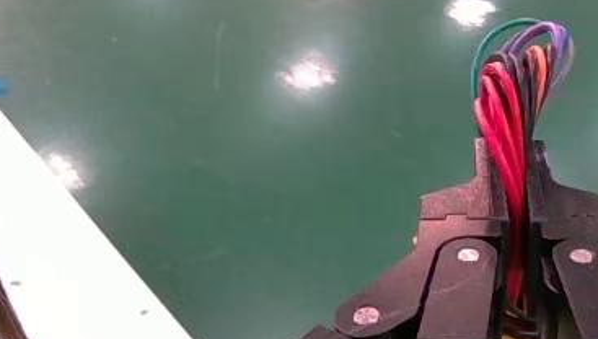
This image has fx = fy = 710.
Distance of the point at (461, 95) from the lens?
Approximately 7.0 ft.
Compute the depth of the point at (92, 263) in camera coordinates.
Approximately 2.4 ft.
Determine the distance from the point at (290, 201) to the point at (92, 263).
Approximately 3.5 ft.
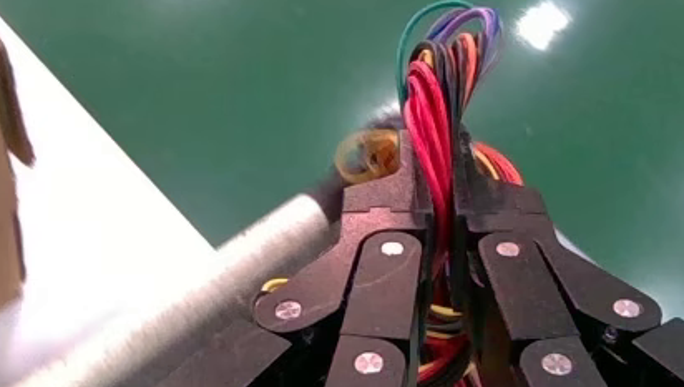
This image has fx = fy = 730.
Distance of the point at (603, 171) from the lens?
Approximately 6.6 ft.
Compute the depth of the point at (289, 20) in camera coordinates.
Approximately 6.5 ft.
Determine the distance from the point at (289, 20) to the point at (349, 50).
Approximately 0.6 ft.
